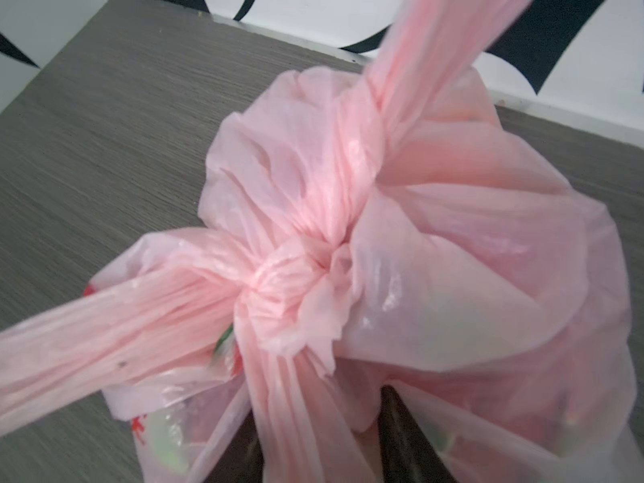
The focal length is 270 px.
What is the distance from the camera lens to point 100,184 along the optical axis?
25.2 centimetres

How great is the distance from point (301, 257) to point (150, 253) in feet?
0.140

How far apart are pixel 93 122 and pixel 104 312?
30.5 cm

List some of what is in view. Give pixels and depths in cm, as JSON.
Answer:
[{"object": "knot", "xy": [291, 275], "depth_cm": 7.3}]

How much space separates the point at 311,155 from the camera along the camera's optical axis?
0.245ft

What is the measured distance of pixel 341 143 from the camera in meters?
0.071

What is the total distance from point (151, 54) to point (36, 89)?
0.436 ft

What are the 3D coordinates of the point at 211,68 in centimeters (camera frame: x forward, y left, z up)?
(28.6, 11.4, 16.8)

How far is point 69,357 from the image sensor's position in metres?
0.066

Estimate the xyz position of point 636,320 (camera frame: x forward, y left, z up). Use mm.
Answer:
(155, -191, -45)

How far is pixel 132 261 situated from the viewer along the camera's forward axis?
77 millimetres

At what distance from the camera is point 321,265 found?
0.239ft

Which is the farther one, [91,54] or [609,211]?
[91,54]

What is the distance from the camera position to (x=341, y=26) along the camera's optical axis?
281mm

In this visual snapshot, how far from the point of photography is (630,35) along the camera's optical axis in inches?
7.02

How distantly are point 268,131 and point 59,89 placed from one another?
367 millimetres

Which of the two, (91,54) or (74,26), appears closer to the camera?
(91,54)

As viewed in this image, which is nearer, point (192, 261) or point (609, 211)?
point (192, 261)
